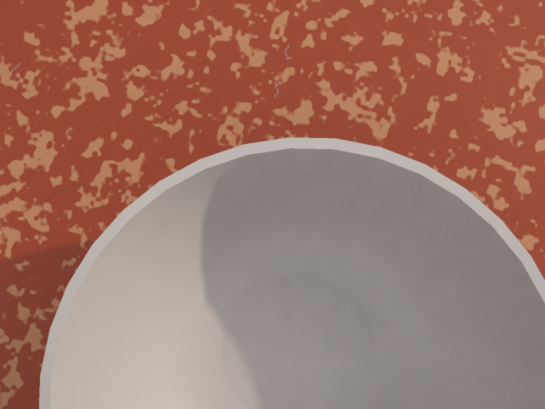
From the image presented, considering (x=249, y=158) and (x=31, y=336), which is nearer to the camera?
(x=249, y=158)

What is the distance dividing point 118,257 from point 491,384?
123 mm

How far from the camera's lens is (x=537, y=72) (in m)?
0.16

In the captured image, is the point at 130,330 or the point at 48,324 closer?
the point at 130,330

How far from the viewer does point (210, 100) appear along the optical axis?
15.8 centimetres

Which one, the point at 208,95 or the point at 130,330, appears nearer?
the point at 130,330

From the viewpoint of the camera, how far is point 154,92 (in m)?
0.16

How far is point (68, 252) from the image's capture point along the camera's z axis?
6.17 inches

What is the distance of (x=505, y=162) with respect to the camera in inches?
6.13

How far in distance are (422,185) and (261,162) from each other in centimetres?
4.6

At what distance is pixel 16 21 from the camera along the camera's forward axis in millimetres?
159

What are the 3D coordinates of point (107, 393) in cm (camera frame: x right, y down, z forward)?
(-5.2, 6.0, 12.8)

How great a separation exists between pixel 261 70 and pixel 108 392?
12.5cm

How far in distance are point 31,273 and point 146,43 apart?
0.10 m

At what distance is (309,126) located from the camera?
15.7 centimetres

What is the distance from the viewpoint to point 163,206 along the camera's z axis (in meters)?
0.12

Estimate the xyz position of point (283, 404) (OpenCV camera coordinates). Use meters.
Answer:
(0.004, 0.074, 0.150)
